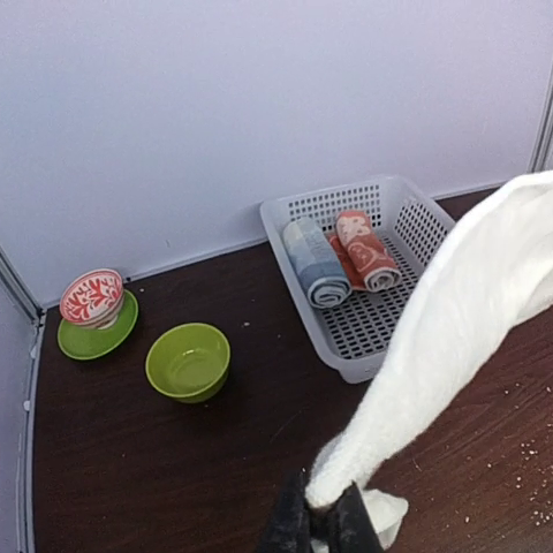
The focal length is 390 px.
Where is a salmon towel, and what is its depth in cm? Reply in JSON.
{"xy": [370, 258], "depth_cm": 55.8}
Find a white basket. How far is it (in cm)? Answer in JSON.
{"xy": [349, 334], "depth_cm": 53.7}
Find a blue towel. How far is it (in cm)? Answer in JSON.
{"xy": [319, 271], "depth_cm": 53.6}
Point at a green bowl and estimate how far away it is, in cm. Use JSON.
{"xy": [188, 357], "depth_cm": 50.9}
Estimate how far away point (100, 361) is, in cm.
52.8
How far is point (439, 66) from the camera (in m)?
0.602
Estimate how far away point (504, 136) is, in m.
0.761
